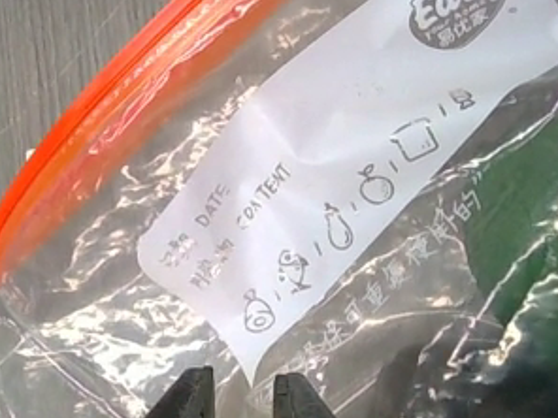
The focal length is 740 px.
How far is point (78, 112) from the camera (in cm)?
19.5
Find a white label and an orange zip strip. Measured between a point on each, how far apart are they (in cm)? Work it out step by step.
White label: pixel (334, 144), depth: about 19.4 cm
Orange zip strip: pixel (168, 55), depth: about 18.0 cm
Difference across the image: about 4.6 cm
Depth difference = 19.4 - 18.0 = 1.4 cm
Distance = sqrt(difference across the image^2 + depth difference^2) = sqrt(4.6^2 + 1.4^2) = 4.8 cm
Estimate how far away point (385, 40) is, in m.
0.188
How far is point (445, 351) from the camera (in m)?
0.193
